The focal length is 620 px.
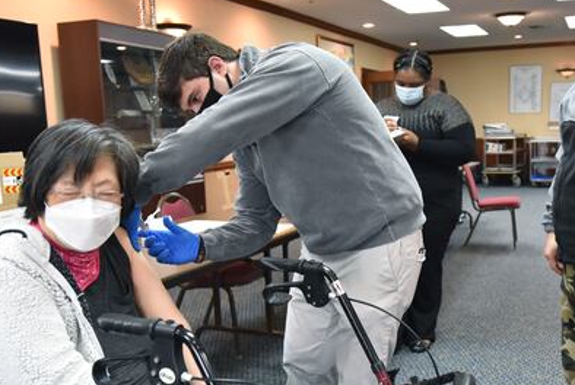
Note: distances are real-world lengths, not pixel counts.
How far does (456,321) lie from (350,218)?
2.40 meters

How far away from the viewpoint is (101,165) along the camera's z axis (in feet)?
3.92

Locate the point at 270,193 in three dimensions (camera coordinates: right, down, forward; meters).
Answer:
(-0.04, 0.00, 1.56)

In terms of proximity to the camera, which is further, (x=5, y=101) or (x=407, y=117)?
(x=5, y=101)

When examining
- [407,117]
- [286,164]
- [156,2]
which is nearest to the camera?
[286,164]

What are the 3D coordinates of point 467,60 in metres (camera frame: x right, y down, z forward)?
(3.58, -2.62, 12.10)

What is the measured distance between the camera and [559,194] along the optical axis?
1.71m

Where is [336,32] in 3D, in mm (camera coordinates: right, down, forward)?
(732, -2350, 9180)

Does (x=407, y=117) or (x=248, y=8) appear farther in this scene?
(x=248, y=8)

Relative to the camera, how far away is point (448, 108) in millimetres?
3017

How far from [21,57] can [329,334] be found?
12.1 feet

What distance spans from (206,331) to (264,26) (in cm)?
469

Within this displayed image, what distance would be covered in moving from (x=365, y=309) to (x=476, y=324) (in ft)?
7.48

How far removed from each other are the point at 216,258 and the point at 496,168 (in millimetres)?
10061

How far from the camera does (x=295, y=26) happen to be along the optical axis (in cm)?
804

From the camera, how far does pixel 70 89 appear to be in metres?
4.79

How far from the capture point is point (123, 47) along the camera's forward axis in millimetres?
4874

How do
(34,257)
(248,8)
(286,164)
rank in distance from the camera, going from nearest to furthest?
(34,257), (286,164), (248,8)

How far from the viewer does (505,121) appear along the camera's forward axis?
11907 mm

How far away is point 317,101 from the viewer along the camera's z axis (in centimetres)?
141

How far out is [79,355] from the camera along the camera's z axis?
3.48 feet

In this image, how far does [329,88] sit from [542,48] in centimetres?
1133

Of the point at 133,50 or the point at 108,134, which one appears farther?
the point at 133,50
